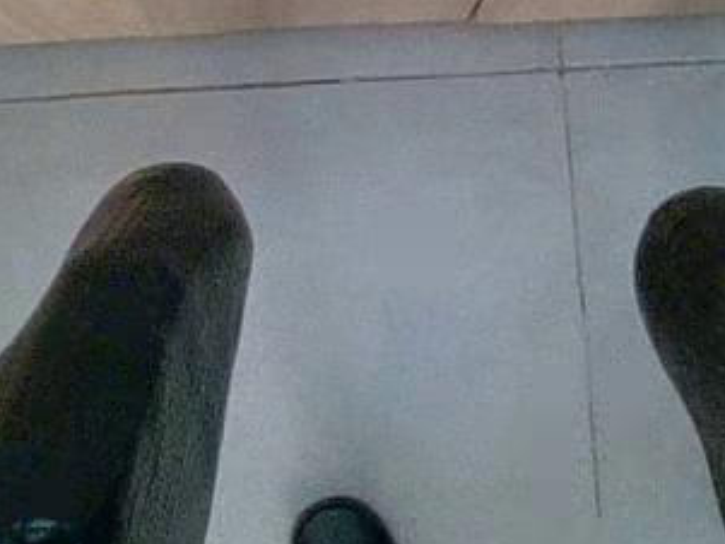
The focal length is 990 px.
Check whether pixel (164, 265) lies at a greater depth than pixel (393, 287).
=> No
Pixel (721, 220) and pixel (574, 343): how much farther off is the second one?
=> Roughly 59.8 cm
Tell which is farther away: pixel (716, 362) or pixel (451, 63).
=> Pixel (451, 63)
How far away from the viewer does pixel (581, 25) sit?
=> Roughly 68.1 cm
